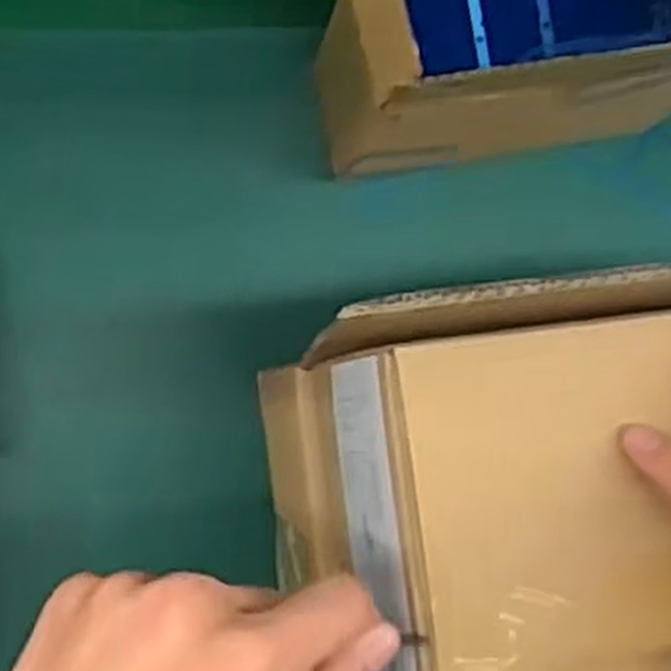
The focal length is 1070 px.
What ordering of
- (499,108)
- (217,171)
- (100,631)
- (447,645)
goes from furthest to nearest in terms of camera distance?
(217,171), (499,108), (447,645), (100,631)

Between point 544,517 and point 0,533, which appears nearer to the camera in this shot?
point 544,517

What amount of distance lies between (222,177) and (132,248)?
64 mm

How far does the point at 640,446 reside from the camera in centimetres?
32.9

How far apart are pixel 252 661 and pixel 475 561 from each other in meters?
0.085

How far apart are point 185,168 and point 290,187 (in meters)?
0.059

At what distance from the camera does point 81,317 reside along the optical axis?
586 millimetres

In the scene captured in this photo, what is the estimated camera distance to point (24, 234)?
0.577 m

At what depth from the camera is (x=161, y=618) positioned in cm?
27.6

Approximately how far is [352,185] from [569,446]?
29.4 centimetres

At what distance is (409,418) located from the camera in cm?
32.6

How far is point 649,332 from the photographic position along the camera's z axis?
1.126 feet

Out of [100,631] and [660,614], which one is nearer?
[100,631]

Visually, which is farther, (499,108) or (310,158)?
(310,158)

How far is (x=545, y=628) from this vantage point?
0.329 metres

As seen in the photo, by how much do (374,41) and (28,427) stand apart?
278 millimetres

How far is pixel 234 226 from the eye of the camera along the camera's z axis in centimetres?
59.8

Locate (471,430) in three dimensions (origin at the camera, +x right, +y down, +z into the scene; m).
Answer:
(0.042, 0.029, 0.332)

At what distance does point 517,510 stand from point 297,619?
83 millimetres

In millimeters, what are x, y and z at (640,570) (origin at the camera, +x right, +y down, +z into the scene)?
(94, 72, 336)

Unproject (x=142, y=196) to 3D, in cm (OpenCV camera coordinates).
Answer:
(-10.7, -7.7, 58.8)

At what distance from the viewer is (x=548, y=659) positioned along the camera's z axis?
330mm

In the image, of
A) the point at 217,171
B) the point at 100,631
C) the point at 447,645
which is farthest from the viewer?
the point at 217,171
